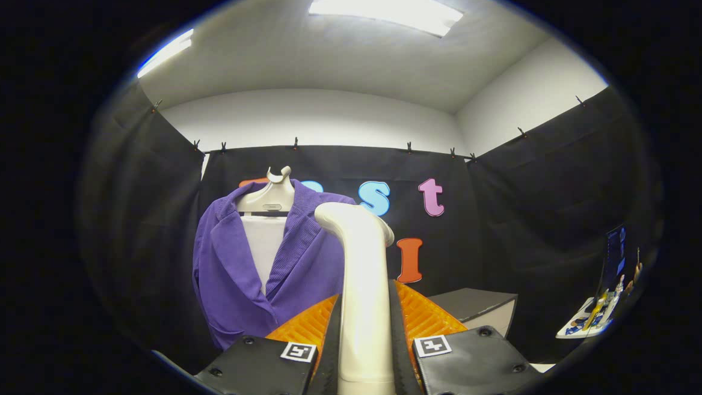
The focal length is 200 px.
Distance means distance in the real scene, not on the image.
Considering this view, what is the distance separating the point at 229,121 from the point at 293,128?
827 millimetres

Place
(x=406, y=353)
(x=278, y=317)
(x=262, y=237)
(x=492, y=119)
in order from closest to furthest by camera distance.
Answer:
1. (x=406, y=353)
2. (x=278, y=317)
3. (x=262, y=237)
4. (x=492, y=119)

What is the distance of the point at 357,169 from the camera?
1226 mm

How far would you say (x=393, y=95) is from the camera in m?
2.218

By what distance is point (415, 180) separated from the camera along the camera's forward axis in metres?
1.245

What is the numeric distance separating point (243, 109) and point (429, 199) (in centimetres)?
225.8

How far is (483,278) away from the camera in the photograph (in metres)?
1.050

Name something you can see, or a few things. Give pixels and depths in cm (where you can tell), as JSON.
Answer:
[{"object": "garment steamer", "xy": [364, 289], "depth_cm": 10.5}, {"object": "pale hanger stand", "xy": [270, 195]}, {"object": "white panel", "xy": [262, 243], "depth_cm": 39.6}, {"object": "purple jacket", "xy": [242, 271], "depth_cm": 33.9}, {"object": "dark screen", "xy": [615, 252]}]

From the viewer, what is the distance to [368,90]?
7.121 ft

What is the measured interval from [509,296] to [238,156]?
5.904ft

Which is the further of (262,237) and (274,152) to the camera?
(274,152)

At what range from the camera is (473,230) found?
1150mm

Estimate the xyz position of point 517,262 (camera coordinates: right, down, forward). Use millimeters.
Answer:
(1080, 464, 870)

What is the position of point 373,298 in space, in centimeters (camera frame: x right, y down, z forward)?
(1.2, 6.7, 9.9)

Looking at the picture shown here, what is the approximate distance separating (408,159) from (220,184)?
4.356ft

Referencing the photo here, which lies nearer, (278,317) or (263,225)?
(278,317)

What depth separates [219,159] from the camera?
48.65 inches

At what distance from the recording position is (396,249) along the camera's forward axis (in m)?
1.055
